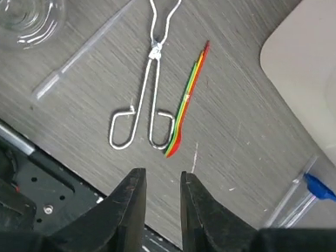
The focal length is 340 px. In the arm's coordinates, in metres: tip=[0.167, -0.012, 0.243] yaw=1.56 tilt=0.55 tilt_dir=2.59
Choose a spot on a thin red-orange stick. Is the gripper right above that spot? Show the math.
Thin red-orange stick: at (188, 98)
Where the gripper would land: (95, 64)
Offset right in the picture ≈ 0.103 m
Offset up in the picture ≈ -0.042 m
Picture right, in the arm's axes = (cos(yaw), sin(yaw)) = (cos(1.56), sin(1.56)) = (0.011, 1.000)
Picture up, in the arm's axes = (-sin(yaw), cos(yaw)) = (-1.000, 0.011)
Move = offset right * picture right + offset up * picture up = 0.103 * (0.011, 1.000) + (-0.042) * (-1.000, 0.011) = (0.043, 0.103) m
Target = tip + move = (0.167, -0.012) + (0.043, 0.103) = (0.210, 0.091) m
Length of the move = sqrt(0.043^2 + 0.103^2) = 0.112 m
Lined up (within 0.02 m)? 0.112 >= 0.02, so no
